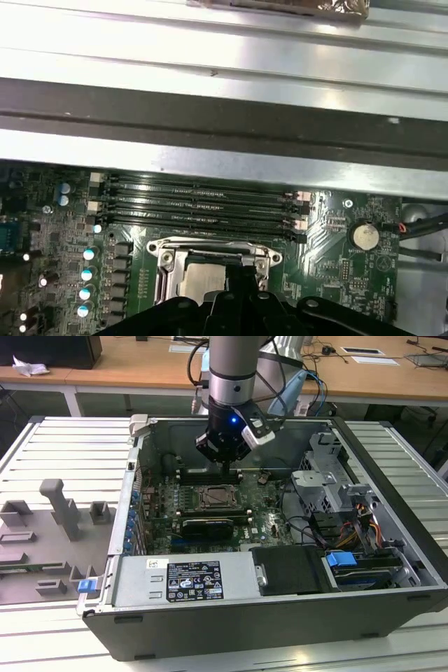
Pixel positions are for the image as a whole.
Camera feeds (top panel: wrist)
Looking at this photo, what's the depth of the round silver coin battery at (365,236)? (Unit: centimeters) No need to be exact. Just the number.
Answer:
21
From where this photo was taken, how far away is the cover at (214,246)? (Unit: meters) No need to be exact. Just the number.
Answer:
0.21
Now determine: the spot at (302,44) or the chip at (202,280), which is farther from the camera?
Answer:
spot at (302,44)
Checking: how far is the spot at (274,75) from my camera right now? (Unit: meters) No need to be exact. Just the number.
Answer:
0.24
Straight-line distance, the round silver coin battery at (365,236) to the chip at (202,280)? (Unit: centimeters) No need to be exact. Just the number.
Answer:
13
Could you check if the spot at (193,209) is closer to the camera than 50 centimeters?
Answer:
Yes
